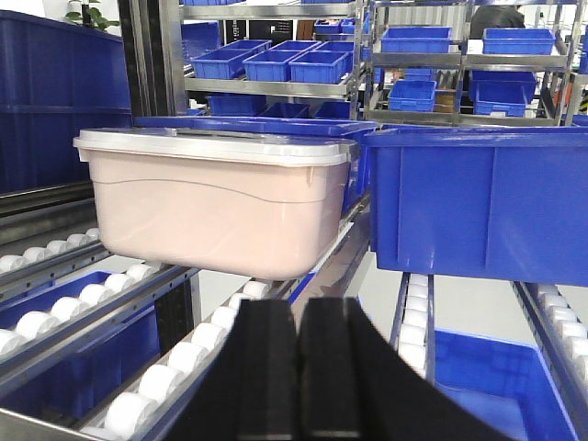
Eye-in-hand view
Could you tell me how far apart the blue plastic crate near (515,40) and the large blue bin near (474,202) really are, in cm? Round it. about 207 cm
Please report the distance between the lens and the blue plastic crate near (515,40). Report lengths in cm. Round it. about 222 cm
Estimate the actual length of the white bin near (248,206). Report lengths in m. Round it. about 0.29 m
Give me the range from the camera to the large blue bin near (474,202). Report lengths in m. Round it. about 0.51 m
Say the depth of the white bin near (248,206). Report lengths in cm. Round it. about 47 cm
